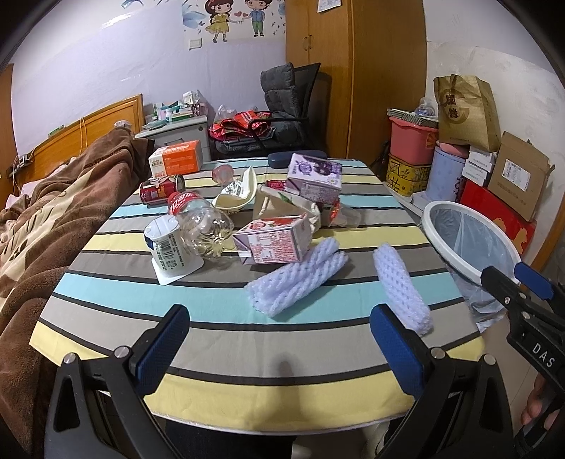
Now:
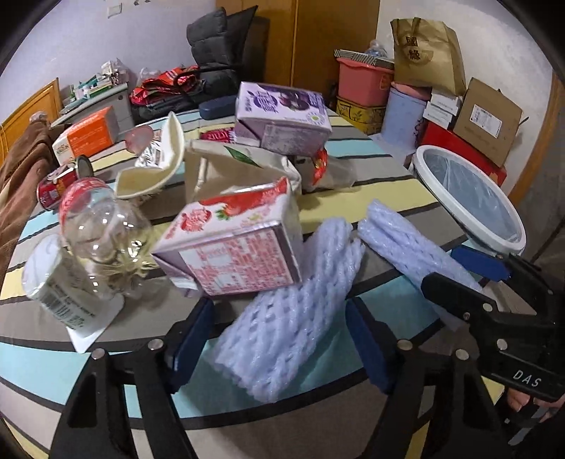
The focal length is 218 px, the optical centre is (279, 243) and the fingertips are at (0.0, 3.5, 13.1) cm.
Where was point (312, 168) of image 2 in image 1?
[330, 212]
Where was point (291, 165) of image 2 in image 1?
[316, 208]
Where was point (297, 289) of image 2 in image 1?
[299, 264]
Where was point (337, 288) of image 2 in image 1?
[321, 272]
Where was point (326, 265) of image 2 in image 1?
[317, 258]
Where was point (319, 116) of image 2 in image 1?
[335, 179]
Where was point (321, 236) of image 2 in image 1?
[319, 245]
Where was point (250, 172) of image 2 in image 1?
[289, 208]
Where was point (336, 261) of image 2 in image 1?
[325, 259]
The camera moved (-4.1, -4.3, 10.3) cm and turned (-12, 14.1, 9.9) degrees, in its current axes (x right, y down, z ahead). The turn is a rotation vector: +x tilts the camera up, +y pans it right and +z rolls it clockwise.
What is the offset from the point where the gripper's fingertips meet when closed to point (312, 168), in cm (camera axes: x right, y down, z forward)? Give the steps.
Match in image 1: (330, 212)
Lens distortion: small
Corrected for the turn = (330, 212) rotated by (12, -14.1, -9.9) degrees = (267, 161)
Shift in x = 267 − 312 = -45 px
Pixels from centre = 267 − 279 = -12 px
Depth = (focal length × move right − pixels from centre × move ahead) ÷ shift = (218 × (-4.1) − (-12) × 10.3) ÷ (-45) = (-893.8 − (-123.6)) ÷ (-45) = -770.2 ÷ (-45) = 17.1 cm
Right of the camera ≈ 2.7 cm
Down from the camera ≈ -6.2 cm
Offset = (right, down, depth) − fingertips = (2.7, -6.2, 17.1) − (0.0, 3.5, 13.1) = (2.7, -9.7, 4.0) cm
Between the fingers? no
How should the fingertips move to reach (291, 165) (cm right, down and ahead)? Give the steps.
Match in image 1: (316, 208)
Lens distortion: small
Corrected for the turn = (316, 208) rotated by (12, -14.1, -9.9) degrees = (252, 158)
Shift in x = 252 − 291 = -39 px
Pixels from centre = 252 − 279 = -27 px
Depth = (focal length × move right − pixels from centre × move ahead) ÷ shift = (218 × (-4.1) − (-27) × 10.3) ÷ (-39) = (-893.8 − (-278.1)) ÷ (-39) = -615.7 ÷ (-39) = 15.8 cm
Right of the camera ≈ 0.9 cm
Down from the camera ≈ -6.0 cm
Offset = (right, down, depth) − fingertips = (0.9, -6.0, 15.8) − (0.0, 3.5, 13.1) = (0.9, -9.5, 2.7) cm
Between the fingers? no
